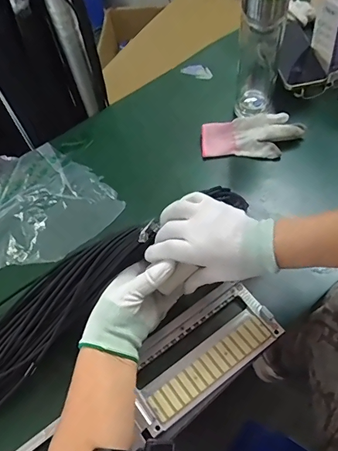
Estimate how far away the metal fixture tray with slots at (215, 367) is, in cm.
48.3
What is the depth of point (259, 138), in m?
0.616
